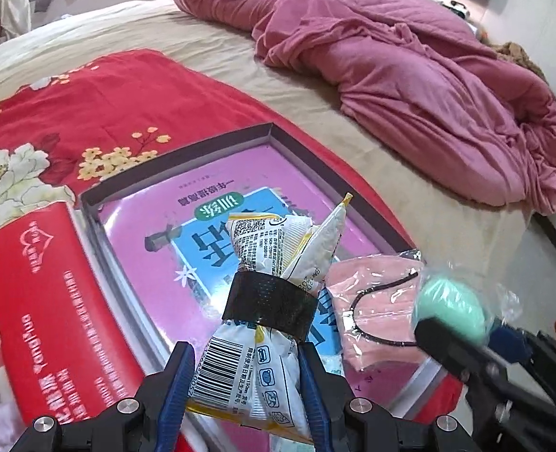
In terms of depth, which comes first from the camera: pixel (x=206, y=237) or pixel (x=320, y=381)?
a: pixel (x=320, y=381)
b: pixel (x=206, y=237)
a
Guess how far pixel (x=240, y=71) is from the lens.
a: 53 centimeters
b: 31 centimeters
a
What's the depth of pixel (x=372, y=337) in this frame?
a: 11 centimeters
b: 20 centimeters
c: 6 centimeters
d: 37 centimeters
b
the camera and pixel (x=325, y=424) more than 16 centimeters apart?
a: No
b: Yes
a
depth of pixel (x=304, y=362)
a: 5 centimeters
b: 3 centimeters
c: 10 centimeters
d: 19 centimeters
c
